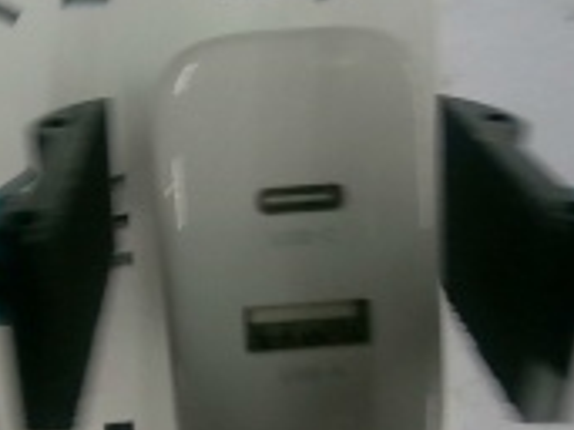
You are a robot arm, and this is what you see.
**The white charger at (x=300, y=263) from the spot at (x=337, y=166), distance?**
1.3 centimeters

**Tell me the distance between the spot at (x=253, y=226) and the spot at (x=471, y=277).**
2.8 centimeters

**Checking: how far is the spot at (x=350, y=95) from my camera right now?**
9.3 centimeters

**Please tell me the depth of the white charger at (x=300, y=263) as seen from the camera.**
9.5 centimeters

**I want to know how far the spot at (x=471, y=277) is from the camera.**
9.5 centimeters

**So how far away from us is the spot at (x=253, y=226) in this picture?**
9.4 centimeters

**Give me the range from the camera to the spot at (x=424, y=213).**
9.5 centimeters

